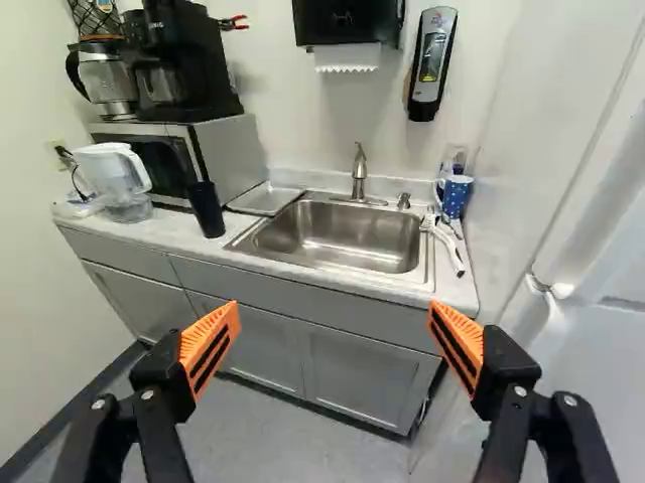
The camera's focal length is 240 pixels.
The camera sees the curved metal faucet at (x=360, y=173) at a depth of ninety-eight centimetres.
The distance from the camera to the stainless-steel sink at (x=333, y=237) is one hundred thirteen centimetres.
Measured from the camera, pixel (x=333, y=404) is one hundred five centimetres away.
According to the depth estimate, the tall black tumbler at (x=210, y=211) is seventy-seven centimetres from the camera.
